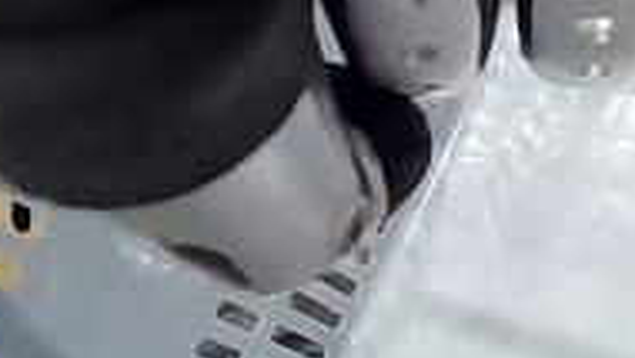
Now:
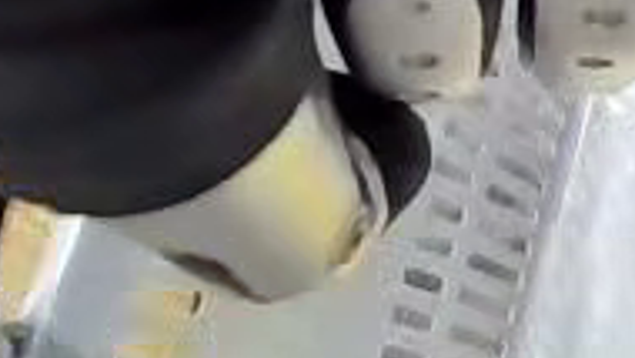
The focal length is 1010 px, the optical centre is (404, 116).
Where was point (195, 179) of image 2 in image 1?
on the gripper
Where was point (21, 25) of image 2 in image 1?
on the gripper
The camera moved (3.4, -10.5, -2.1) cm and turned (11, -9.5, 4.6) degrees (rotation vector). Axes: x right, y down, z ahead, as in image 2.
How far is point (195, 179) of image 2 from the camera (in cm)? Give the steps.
Same point in image 1: it moves with the camera, so can't triangulate
Depth by eye: about 8.4 cm
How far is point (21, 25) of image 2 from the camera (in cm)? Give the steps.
Same point in image 1: it moves with the camera, so can't triangulate
Depth by eye: about 6.2 cm
